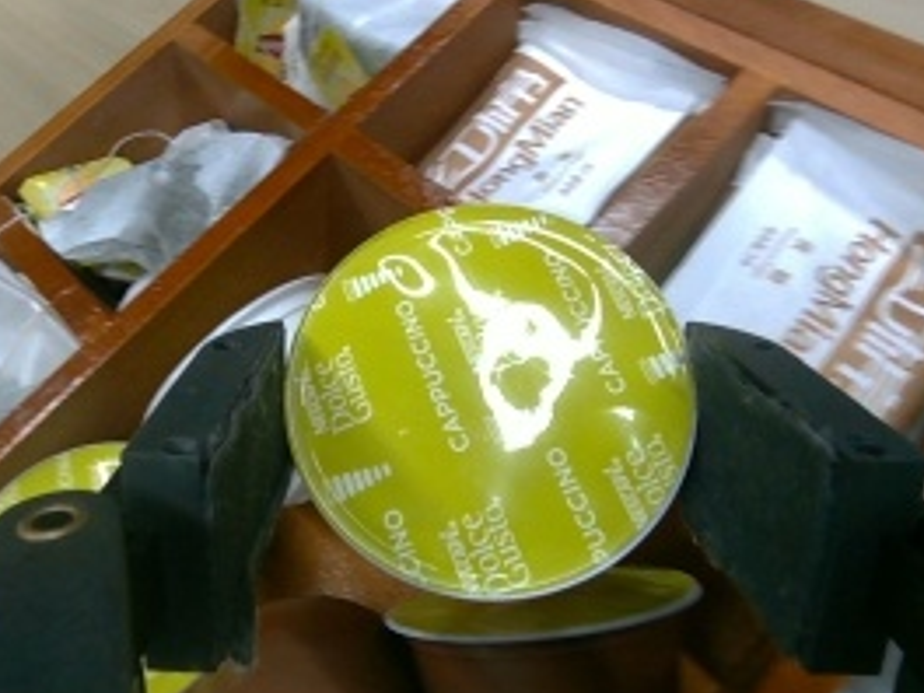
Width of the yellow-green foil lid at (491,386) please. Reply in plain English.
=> In reality, the yellow-green foil lid at (491,386) is 4.7cm wide.
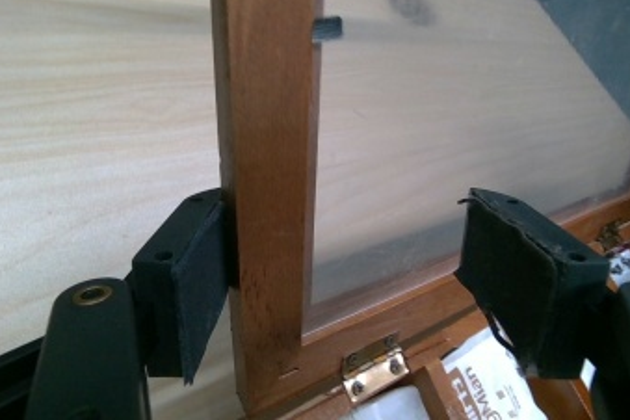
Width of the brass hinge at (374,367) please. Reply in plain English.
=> In reality, the brass hinge at (374,367) is 1.4cm wide.
